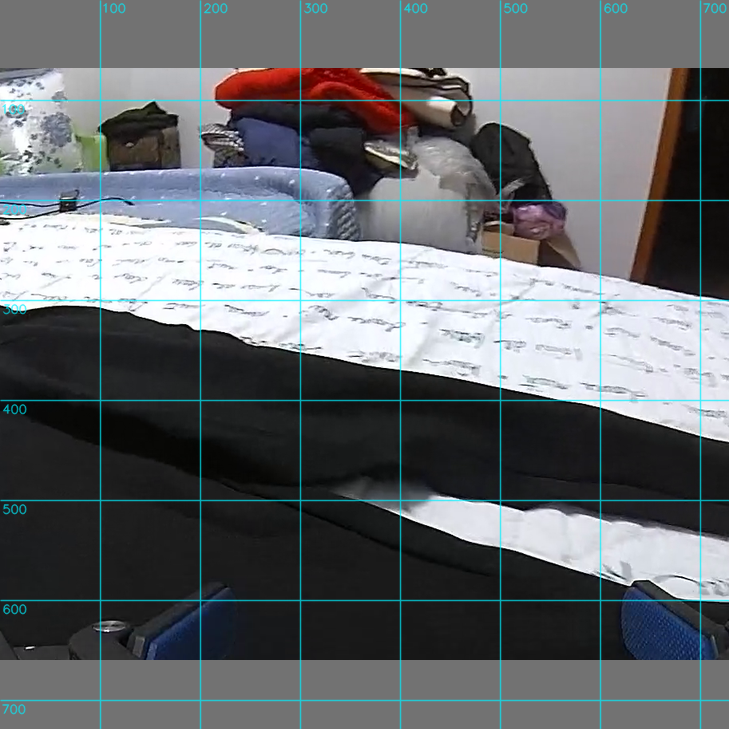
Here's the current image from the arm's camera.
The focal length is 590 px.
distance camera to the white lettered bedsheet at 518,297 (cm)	60.6
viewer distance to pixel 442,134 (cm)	216.8
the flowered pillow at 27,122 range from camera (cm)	201.6
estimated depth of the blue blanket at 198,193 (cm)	122.2
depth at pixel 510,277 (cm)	65.8
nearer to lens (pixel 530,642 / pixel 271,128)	pixel 530,642
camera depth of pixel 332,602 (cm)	23.0
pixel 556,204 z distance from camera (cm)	218.8
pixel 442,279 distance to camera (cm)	63.8
